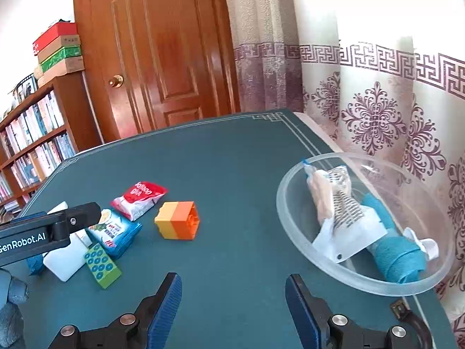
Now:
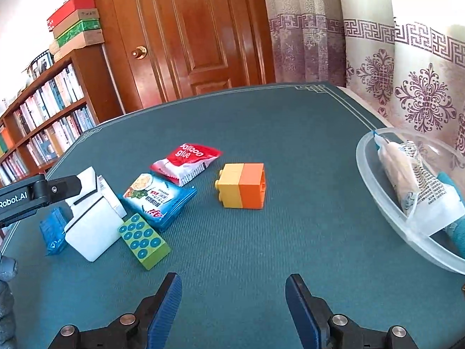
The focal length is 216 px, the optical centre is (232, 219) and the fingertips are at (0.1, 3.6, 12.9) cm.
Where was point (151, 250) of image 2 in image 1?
[105, 273]
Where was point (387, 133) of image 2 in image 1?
[322, 160]
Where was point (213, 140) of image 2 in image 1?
[172, 174]
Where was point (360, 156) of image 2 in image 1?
[281, 190]
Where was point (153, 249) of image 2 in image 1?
[107, 272]
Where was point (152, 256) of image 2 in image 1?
[107, 278]
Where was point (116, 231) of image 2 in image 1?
[82, 257]
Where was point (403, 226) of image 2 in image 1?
[310, 253]
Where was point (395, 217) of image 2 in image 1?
[303, 245]
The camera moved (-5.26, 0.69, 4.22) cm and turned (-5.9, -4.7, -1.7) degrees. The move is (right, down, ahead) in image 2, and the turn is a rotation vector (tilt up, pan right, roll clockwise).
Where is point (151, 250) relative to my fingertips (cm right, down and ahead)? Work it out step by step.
Match in image 1: (105, 273)
Lens distortion: too large to triangulate
Depth ≈ 17.5 cm
Right of the camera ≈ -7.0 cm
Down from the camera ≈ 2.7 cm
Offset = (right, down, depth) − fingertips = (-7.0, 2.7, 17.5) − (0.1, 3.6, 12.9) = (-7.1, -0.9, 4.6) cm
Would closing now pinch that exact spot? no
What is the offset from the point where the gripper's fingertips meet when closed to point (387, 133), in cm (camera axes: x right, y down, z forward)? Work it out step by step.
Match in image 1: (322, 160)
Lens distortion: too large to triangulate
Depth ≈ 21.3 cm
Right of the camera ≈ 20.3 cm
Down from the camera ≈ -11.3 cm
Offset = (right, down, depth) − fingertips = (20.3, -11.3, 21.3) − (0.1, 3.6, 12.9) = (20.2, -14.9, 8.4) cm
Would closing now pinch that exact spot? no
